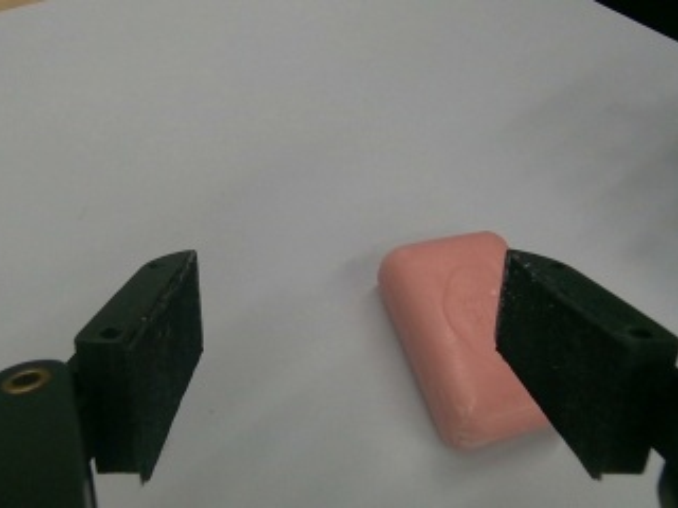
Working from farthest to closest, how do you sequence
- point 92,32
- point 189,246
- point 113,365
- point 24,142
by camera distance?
point 92,32, point 24,142, point 189,246, point 113,365

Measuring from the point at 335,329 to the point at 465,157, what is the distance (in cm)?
12.9

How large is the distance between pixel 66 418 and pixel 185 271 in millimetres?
38

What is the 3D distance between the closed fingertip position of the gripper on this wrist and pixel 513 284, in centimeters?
3.8

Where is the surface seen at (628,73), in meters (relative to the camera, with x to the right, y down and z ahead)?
(0.195, -0.123, 0.326)

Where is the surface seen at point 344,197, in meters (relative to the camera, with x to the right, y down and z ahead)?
(0.002, -0.028, 0.228)

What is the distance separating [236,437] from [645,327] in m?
0.129

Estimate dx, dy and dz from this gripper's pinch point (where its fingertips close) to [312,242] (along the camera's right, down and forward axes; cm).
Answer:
(-1.3, -1.2, 9.7)

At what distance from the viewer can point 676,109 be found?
0.306 metres

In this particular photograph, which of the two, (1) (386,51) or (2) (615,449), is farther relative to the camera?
(1) (386,51)

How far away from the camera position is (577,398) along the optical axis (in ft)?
0.261

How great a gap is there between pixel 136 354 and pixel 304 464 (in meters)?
0.107

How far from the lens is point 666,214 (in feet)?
0.815

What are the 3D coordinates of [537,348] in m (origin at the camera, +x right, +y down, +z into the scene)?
(0.037, 0.018, 0.090)

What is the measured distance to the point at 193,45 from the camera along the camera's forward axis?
289mm

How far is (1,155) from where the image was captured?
0.216 metres

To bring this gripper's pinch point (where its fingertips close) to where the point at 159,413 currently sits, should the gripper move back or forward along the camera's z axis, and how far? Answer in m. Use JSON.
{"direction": "back", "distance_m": 0.038}

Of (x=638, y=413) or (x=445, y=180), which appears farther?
(x=445, y=180)

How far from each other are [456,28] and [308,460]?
1.015ft

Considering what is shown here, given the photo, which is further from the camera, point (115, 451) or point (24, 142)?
point (24, 142)

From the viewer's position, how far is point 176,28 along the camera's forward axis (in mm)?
298

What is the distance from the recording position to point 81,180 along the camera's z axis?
21.3 centimetres

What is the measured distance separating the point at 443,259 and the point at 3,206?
0.198 m

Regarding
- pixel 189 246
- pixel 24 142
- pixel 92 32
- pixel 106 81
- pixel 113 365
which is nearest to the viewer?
pixel 113 365

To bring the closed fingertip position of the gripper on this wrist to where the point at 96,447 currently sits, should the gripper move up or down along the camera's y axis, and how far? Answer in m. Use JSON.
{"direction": "down", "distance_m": 0.023}

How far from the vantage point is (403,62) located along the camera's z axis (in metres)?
0.304

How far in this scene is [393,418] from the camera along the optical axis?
0.169 m
